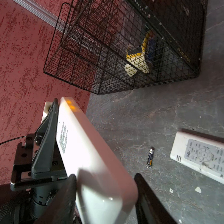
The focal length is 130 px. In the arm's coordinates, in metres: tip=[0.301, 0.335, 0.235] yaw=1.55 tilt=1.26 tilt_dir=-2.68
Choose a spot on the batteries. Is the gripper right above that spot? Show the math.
Batteries: pixel (150, 157)
Going straight down, the gripper lands at: (101, 180)
Error right in the picture ≈ -0.099 m (measured in the arm's xy plane; from this camera angle, the point appears right of the landing spot)
Error up in the picture ≈ 0.054 m
Picture right, in the arm's axes = (cos(yaw), sin(yaw)) = (cos(1.55), sin(1.55)) = (0.021, 1.000)
Picture up, in the arm's axes = (-sin(yaw), cos(yaw)) = (-1.000, 0.021)
Move = error right × picture right + error up × picture up = -0.099 × (0.021, 1.000) + 0.054 × (-1.000, 0.021) = (-0.056, -0.098) m
Target = tip + move = (0.301, 0.335) + (-0.056, -0.098) = (0.245, 0.237) m
Length of the move = √((-0.056)² + (-0.098)²) = 0.113 m
Lined up (within 0.02 m)? 0.113 ≥ 0.02, so no
